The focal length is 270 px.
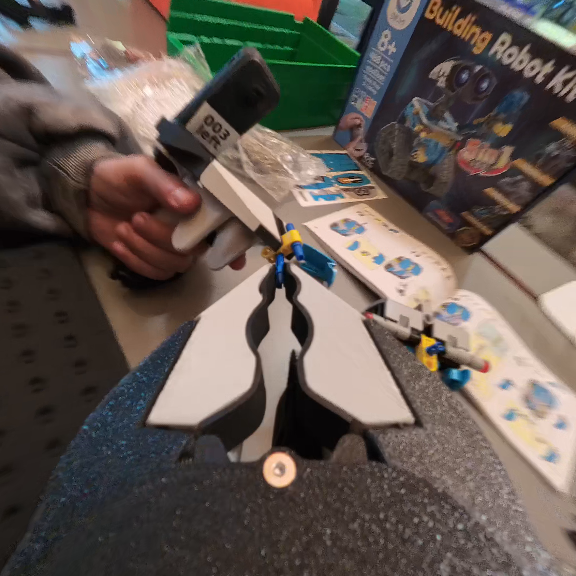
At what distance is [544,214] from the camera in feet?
7.700

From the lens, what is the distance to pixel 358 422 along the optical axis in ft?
0.207

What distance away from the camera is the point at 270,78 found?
22.1cm

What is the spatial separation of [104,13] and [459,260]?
80.7cm

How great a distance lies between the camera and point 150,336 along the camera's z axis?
22.8 centimetres

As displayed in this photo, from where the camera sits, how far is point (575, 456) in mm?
274

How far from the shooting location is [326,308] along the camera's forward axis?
0.329ft

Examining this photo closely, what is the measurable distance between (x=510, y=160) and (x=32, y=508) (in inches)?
20.97

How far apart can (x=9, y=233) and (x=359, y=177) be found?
17.94 inches

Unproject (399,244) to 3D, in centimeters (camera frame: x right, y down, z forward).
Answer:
(15.1, -5.9, 37.6)

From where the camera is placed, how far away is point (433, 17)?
34.4 centimetres

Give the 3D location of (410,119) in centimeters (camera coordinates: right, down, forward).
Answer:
(18.0, -24.5, 41.2)

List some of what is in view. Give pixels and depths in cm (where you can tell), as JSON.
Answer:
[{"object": "small blue pin", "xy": [279, 272]}, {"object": "dark kit box", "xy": [469, 108], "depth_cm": 35.5}, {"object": "open instruction booklet", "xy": [398, 261], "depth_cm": 35.0}, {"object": "yellow connector", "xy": [290, 239], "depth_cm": 14.7}, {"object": "green bin", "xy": [274, 59]}]

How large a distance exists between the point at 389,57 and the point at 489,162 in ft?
0.666

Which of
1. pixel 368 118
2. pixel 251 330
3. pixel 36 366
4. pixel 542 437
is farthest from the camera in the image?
pixel 368 118

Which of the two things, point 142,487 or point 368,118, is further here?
point 368,118

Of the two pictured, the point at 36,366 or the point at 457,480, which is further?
the point at 36,366

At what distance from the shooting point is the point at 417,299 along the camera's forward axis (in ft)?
1.051
